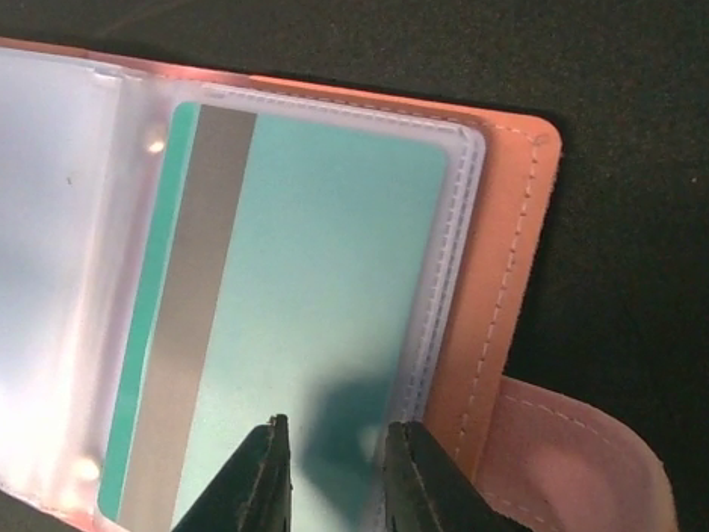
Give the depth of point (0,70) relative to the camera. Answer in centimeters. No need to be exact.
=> 13 centimeters
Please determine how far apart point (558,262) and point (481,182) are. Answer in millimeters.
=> 18 millimeters
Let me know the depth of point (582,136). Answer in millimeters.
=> 94 millimeters
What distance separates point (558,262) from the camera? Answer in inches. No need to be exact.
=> 4 inches
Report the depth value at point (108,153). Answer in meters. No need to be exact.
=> 0.12 meters
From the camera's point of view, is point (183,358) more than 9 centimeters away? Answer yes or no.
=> yes
